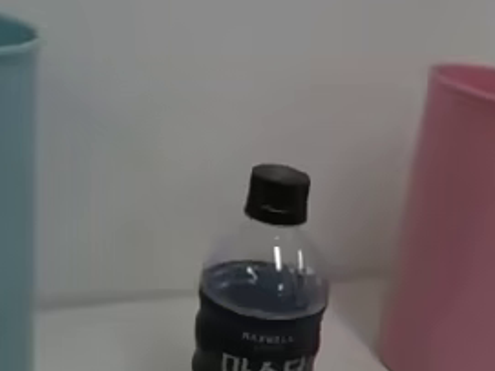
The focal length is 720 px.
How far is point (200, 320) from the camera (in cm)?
37.6
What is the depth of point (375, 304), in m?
0.67
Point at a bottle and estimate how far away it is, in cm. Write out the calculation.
Location: (258, 333)
Endpoints: (196, 323), (321, 338)
Span in pixels = sqrt((321 - 196)**2 + (338 - 323)**2) = 126 px
True span ~ 6.6 cm
Depth = focal length * true span / span in pixels = 720 * 6.6 / 126 = 37.7 cm
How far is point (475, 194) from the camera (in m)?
0.47
